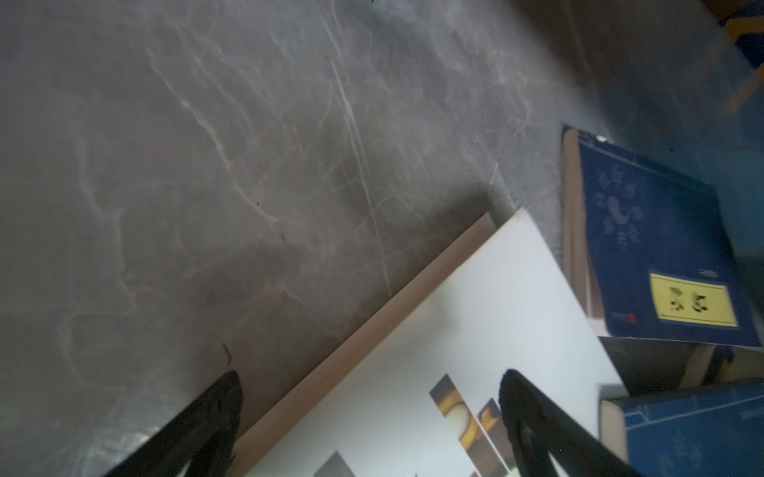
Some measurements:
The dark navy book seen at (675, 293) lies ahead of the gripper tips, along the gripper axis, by 0.10 metres.
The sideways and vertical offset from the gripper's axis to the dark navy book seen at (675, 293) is 0.23 metres to the right and 0.04 metres down.
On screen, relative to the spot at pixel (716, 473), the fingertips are higher.
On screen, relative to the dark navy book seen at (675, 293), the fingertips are lower.
